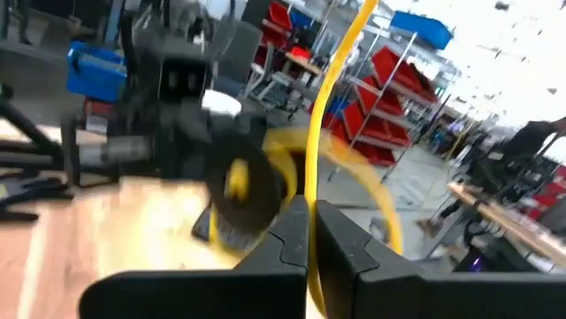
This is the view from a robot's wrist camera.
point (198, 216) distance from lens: 0.65 metres.
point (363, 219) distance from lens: 2.79 metres.
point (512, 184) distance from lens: 2.41 metres.
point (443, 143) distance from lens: 4.78 metres.
